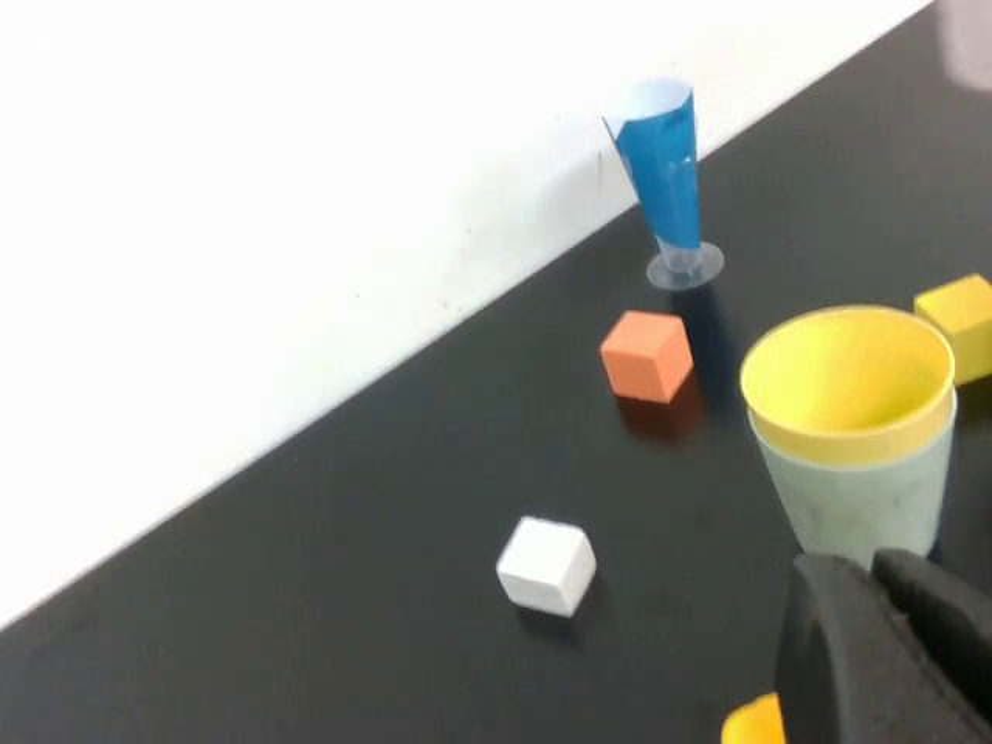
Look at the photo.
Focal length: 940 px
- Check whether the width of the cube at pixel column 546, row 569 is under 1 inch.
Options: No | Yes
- No
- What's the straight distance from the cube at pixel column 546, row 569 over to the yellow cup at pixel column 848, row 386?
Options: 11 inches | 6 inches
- 6 inches
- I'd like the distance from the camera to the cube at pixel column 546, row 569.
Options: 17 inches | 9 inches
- 17 inches
